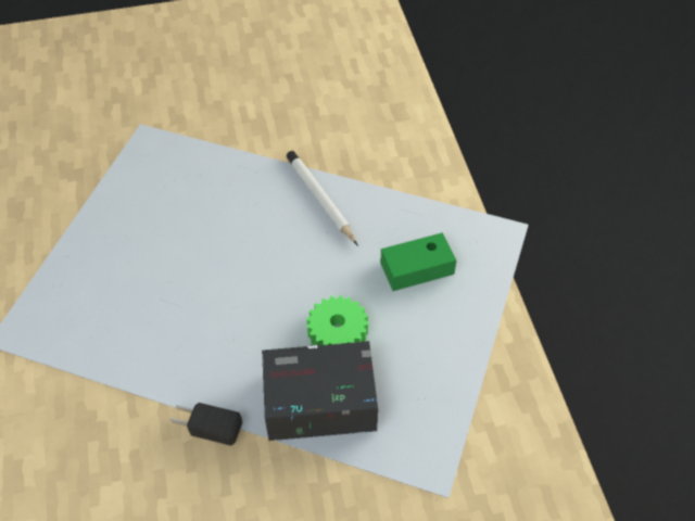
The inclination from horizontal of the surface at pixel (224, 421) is 0°.
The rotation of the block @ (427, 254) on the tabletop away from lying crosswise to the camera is 18°.
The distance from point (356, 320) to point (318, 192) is 17 cm.
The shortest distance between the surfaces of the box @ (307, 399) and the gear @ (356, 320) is 1 cm.
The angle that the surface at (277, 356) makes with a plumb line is 90°.
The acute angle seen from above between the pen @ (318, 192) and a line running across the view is 60°.
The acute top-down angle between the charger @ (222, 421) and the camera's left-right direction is 15°.
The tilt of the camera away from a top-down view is 37°.
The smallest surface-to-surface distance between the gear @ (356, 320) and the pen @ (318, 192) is 7 cm.
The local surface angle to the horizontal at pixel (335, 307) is 0°.
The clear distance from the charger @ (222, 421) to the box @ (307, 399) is 2 cm.
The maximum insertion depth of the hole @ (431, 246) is 1 cm.
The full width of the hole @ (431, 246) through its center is 1 cm.
